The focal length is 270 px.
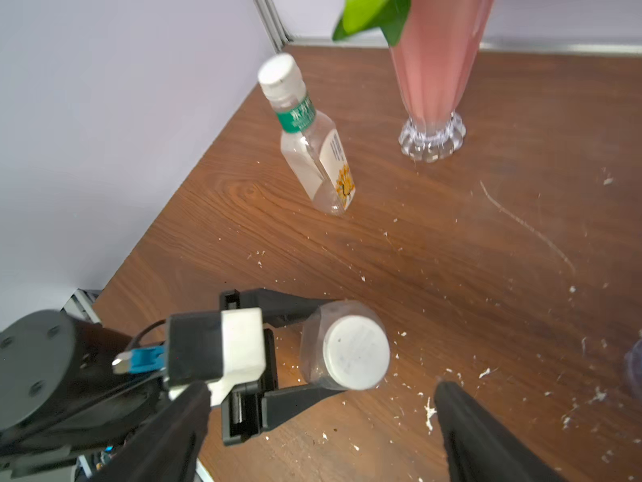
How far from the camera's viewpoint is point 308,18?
24.63 inches

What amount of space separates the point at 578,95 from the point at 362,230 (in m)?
0.349

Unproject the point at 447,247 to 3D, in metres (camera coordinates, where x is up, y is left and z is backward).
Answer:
(-0.007, -0.162, -0.352)

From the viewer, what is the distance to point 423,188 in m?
0.400

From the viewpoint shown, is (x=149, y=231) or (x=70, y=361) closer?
(x=70, y=361)

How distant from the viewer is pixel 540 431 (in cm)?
25.3

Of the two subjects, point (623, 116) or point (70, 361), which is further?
point (623, 116)

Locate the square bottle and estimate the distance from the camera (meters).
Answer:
(312, 153), 0.316 meters

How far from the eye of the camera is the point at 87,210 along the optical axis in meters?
0.489

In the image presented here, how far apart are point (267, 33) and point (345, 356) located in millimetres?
775

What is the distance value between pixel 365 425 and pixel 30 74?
0.639 metres

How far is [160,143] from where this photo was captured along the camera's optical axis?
55.3 centimetres

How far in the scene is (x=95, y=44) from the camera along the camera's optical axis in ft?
1.414

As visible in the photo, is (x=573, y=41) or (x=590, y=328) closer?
(x=590, y=328)

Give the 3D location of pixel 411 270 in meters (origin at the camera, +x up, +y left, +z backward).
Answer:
(-0.036, -0.116, -0.352)

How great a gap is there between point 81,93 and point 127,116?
0.232 ft

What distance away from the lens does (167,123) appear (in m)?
0.553

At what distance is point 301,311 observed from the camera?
22.2 centimetres
